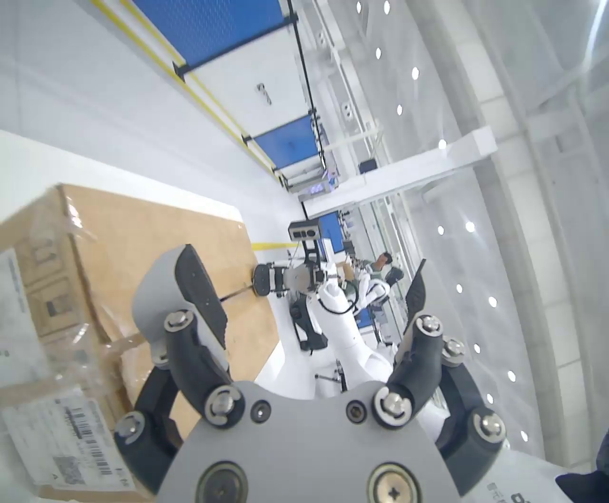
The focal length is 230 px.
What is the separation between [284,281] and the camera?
0.44 m

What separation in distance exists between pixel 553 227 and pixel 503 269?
1.32 meters

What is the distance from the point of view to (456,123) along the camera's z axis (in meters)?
4.75

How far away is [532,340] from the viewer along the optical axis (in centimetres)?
436.4

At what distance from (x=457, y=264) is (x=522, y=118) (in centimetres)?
352.1

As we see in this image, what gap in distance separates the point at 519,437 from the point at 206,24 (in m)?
8.75

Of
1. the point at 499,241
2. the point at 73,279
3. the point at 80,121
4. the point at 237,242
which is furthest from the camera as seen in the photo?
the point at 499,241

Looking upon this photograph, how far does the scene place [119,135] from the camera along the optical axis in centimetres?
117.0

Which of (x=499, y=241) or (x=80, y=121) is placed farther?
(x=499, y=241)

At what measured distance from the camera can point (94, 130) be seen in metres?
1.02

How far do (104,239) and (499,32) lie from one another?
620.0 cm

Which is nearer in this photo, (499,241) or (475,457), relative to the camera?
(475,457)

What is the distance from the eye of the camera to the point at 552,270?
3.87 m

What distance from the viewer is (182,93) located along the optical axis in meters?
2.02

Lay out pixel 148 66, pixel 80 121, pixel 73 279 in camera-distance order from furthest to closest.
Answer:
pixel 148 66 > pixel 80 121 > pixel 73 279

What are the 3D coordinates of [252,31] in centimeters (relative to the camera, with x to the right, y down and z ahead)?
(-49.0, -186.6, 181.9)

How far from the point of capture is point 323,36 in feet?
15.87

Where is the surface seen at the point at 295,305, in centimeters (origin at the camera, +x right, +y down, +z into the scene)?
(-19.3, 72.5, 309.9)

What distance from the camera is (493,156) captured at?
4140mm

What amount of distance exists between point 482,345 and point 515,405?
4.798ft

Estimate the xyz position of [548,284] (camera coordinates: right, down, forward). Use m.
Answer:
(4.385, 0.606, 3.885)

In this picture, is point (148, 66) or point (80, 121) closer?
point (80, 121)

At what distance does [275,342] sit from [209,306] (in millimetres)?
352
